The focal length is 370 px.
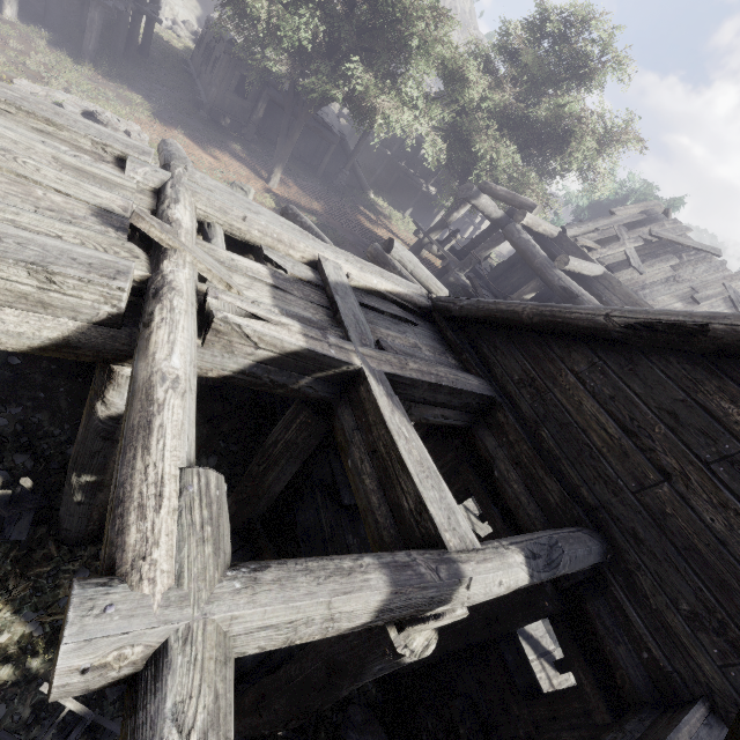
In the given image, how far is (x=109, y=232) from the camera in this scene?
3178 millimetres

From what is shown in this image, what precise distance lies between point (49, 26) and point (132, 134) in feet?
33.4

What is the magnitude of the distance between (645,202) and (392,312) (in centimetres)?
1508

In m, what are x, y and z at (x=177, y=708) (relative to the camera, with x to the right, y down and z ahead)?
(-0.71, 1.25, 1.37)

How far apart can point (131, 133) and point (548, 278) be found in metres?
13.4

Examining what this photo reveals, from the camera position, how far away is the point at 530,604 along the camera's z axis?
4.53 m

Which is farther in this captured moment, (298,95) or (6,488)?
(298,95)

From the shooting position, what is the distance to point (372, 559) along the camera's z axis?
2291mm

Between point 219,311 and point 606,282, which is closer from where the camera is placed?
point 219,311

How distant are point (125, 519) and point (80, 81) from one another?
18.2 metres

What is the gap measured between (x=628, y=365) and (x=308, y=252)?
4.31 meters

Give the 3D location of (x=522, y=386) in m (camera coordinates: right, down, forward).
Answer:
(2.19, 0.24, 5.34)

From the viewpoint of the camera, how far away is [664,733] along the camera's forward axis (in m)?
2.82

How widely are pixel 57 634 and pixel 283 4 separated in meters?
17.3

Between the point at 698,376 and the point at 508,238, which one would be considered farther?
the point at 508,238

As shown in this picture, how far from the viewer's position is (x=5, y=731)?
12.7 feet

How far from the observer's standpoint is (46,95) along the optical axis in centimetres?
1053

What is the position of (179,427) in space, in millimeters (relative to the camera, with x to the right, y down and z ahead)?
(-1101, 331, 2143)

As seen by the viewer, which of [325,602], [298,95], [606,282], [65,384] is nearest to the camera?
[325,602]

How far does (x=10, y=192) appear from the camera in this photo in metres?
2.85

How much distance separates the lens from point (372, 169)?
3281 centimetres

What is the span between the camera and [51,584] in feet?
15.3

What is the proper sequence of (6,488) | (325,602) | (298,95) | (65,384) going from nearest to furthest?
1. (325,602)
2. (6,488)
3. (65,384)
4. (298,95)
